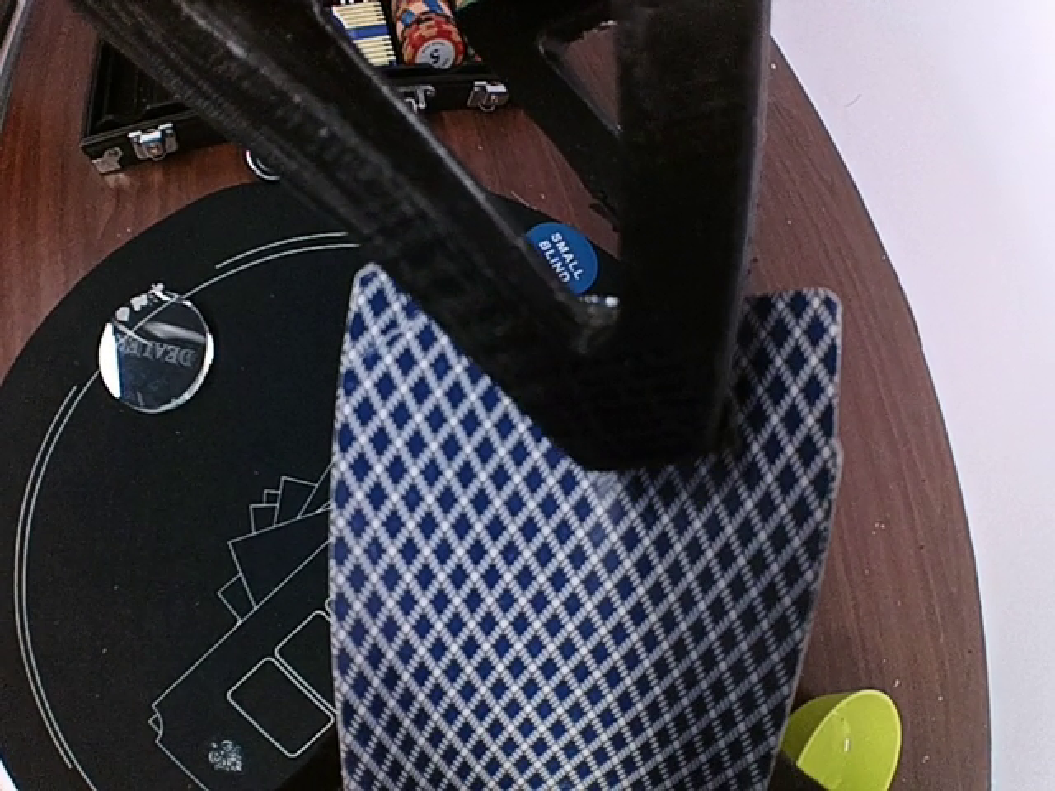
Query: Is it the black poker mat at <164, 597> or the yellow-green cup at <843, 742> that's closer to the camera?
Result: The black poker mat is in front.
